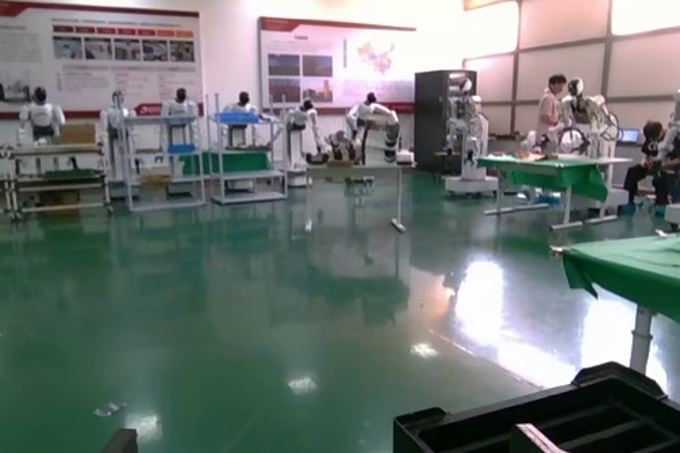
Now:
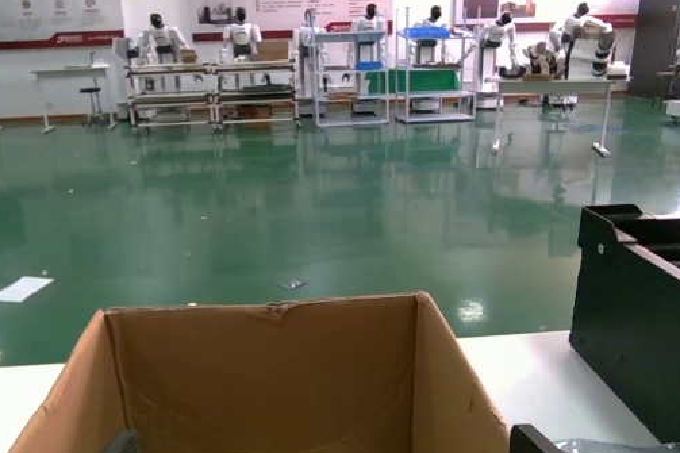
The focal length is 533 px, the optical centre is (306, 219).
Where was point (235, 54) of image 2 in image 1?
[35, 136]
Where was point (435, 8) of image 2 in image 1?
[243, 94]
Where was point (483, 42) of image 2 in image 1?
[289, 125]
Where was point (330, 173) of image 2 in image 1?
[146, 264]
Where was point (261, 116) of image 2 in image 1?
[67, 203]
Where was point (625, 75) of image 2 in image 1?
[411, 161]
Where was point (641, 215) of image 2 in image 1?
[443, 417]
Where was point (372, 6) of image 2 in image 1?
[182, 90]
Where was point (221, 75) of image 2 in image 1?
[18, 158]
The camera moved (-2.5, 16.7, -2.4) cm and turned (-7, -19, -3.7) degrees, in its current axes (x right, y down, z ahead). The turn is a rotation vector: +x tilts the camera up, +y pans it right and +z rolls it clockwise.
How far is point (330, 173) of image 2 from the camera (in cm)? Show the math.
In image 1: (146, 264)
Lens distortion: small
Corrected for the turn = (146, 264) rotated by (7, 19, 3.7) degrees = (327, 193)
Parallax in y = 193 - 173 = 20 px
Pixels from centre = 193 - 219 = -26 px
Depth = (focal length · move down - pixels from centre · move ahead) / parallax = (533 · 16.7 - (-26) · (-2.4)) / 20 = (8901.1 - 62.4) / 20 = 8838.7 / 20 = 441.9 cm
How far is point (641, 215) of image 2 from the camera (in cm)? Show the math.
In image 1: (443, 417)
Lens distortion: small
Corrected for the turn = (443, 417) rotated by (7, 19, 3.7) degrees = (633, 384)
Parallax in y = 384 - 215 = 169 px
Pixels from centre = 384 - 219 = 165 px
Depth = (focal length · move down - pixels from centre · move ahead) / parallax = (533 · 16.7 - 165 · (-2.4)) / 169 = (8901.1 - (-396)) / 169 = 9297.1 / 169 = 55.0 cm
